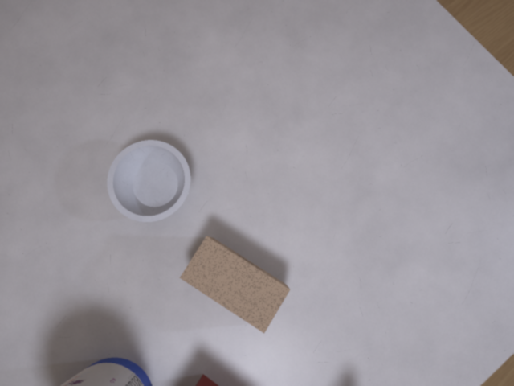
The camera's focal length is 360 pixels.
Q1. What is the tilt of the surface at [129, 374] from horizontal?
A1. Roughly 90 deg.

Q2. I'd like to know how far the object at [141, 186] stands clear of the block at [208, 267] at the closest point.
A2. Roughly 0.03 m.

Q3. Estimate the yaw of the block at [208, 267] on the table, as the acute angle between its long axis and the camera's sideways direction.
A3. Roughly 32 deg.

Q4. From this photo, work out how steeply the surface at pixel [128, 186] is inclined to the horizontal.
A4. Roughly 55 deg.

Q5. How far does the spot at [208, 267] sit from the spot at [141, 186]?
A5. Roughly 0.10 m.

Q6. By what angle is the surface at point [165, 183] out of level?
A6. Roughly 0 deg.

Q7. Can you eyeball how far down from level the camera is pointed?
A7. Roughly 81 deg.

